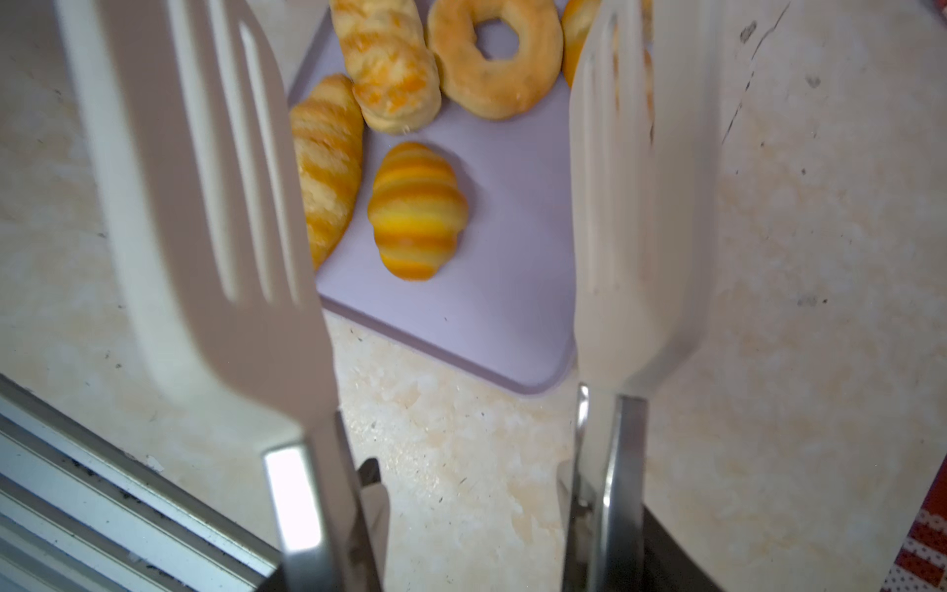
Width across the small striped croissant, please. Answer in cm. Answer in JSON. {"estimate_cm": 6.4}
